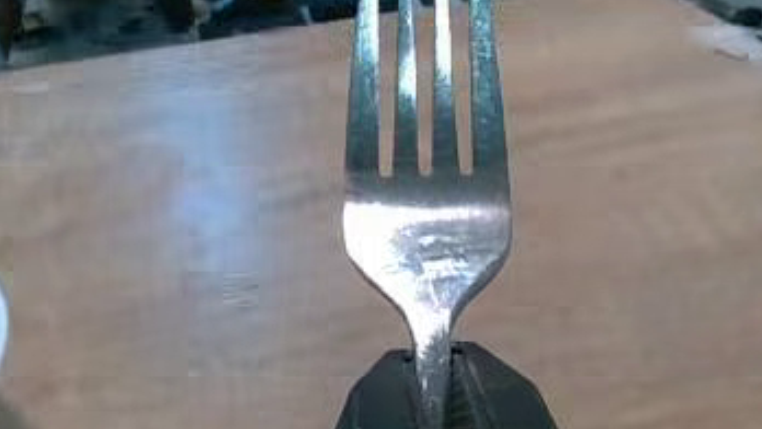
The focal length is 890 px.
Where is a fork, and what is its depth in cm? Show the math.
Location: (428, 233)
Edge pixels: (347, 245), (509, 245)
Apparent size = 509 - 347 = 162 px
Actual size ≈ 2.3 cm
Depth = focal length · actual size / apparent size = 890 · 2.3 / 162 = 12.6 cm
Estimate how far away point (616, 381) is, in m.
0.27
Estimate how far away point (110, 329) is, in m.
0.31
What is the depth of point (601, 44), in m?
0.49
